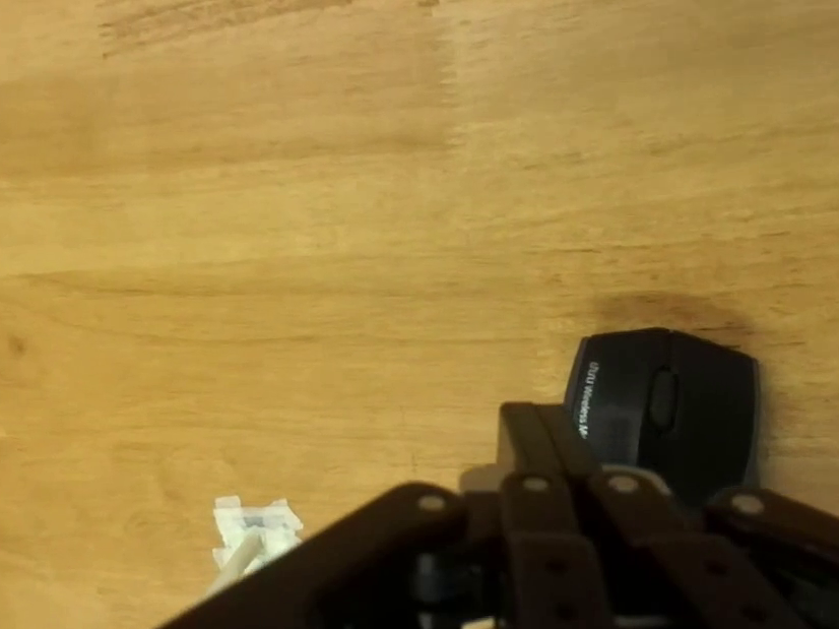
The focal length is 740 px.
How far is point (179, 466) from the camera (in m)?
0.332
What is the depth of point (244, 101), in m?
0.274
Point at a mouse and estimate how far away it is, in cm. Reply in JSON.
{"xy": [707, 417], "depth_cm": 22.5}
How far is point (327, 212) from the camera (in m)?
0.275
